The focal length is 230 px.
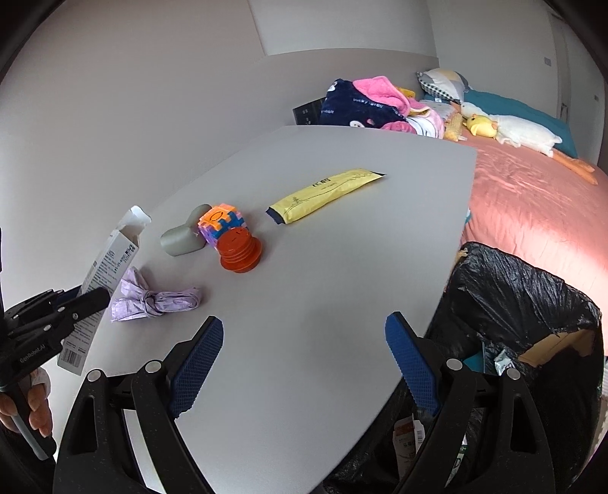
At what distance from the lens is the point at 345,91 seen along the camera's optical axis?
1.771 feet

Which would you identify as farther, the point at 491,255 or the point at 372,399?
the point at 491,255

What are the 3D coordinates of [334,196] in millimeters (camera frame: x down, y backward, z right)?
(-69, -265, 36)

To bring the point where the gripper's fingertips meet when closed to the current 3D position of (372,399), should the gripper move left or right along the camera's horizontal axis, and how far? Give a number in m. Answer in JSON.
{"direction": "right", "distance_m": 0.043}

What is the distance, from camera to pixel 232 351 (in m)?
0.171

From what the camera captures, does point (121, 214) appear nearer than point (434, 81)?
Yes

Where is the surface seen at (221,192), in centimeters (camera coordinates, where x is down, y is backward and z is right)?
(-10.8, -37.0, -14.0)

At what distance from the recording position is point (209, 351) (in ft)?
0.307

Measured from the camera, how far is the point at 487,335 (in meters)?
0.327

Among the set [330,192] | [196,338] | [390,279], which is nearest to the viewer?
[196,338]

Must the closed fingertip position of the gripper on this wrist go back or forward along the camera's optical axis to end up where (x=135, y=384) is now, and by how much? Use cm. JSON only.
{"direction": "back", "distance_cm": 7.5}

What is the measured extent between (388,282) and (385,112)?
0.544 metres

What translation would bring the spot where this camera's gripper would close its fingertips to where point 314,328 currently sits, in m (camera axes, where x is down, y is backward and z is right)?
(0.018, -0.042, 0.007)

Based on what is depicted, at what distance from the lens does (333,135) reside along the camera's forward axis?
0.444 m

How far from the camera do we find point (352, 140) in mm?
405

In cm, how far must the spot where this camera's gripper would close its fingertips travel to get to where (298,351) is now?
4.7

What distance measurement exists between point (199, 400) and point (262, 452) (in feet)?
0.213

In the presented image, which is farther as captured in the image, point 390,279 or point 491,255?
point 491,255

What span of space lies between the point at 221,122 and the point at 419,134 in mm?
616

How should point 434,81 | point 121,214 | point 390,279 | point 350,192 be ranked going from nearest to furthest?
point 390,279 → point 350,192 → point 121,214 → point 434,81

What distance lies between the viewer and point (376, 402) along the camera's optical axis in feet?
0.406

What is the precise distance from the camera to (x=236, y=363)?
0.537 ft

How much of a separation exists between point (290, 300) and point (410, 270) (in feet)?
0.349

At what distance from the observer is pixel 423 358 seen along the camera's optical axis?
74mm

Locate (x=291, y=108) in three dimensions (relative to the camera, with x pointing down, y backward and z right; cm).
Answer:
(-42.6, -57.9, -3.6)

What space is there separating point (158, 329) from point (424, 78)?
78.71 inches

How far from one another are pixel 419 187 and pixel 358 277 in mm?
159
